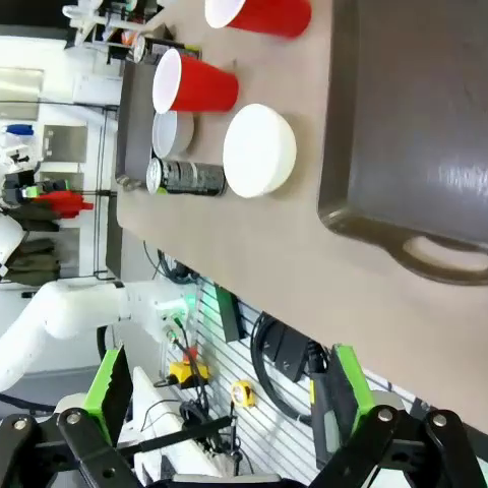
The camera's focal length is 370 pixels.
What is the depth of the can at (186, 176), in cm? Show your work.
Physical size ≈ 4.6 cm
Opposite edges: (186, 193), (187, 162)
Size in the image = √((187 - 186)² + (193 - 162)²) = 31 px
Depth = focal length · physical size / size in the image = 370 · 4.6 / 31 = 54.9 cm
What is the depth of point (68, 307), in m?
0.82
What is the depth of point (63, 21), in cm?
325.5
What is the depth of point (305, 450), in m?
0.63
